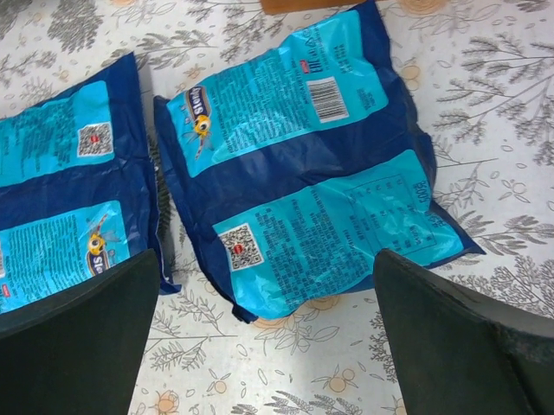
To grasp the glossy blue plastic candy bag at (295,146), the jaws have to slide right.
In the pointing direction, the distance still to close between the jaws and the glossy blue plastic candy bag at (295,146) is 0.114 m.
